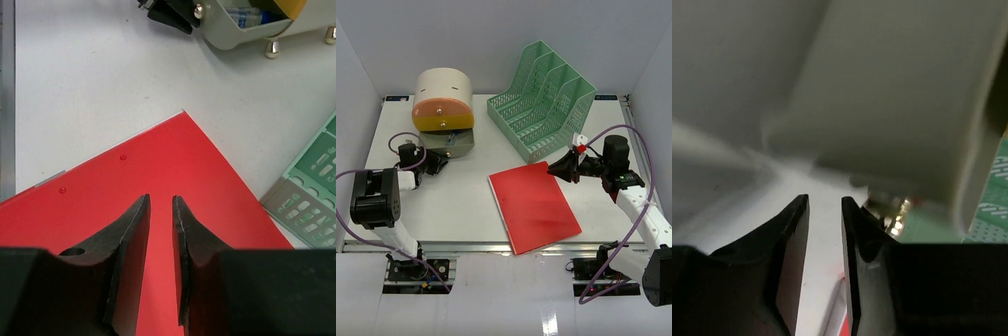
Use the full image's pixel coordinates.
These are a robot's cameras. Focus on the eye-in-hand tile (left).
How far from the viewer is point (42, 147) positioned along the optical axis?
0.39 meters

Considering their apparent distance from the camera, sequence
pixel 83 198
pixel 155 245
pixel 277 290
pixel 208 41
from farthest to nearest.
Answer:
pixel 208 41, pixel 83 198, pixel 155 245, pixel 277 290

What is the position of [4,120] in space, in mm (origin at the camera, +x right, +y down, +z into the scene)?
(-250, -72, 421)

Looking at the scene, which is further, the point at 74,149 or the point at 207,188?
the point at 74,149

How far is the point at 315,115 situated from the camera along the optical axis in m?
0.43

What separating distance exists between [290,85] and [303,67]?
0.05 metres

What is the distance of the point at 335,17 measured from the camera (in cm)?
41.8

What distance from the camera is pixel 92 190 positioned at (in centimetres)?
34.7

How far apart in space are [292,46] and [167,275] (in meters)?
0.46

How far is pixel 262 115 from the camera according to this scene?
1.393 ft

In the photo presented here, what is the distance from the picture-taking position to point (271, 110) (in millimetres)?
430

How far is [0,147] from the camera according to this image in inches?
15.72

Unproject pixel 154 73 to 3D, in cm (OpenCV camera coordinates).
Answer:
(-2.3, -15.9, 46.4)

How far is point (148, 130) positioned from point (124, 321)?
330 mm

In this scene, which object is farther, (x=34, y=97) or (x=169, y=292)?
(x=34, y=97)

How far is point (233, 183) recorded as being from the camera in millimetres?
357

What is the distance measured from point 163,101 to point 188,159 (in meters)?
0.12

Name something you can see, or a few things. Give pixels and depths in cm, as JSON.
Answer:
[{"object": "folder", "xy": [158, 154], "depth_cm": 37.2}]
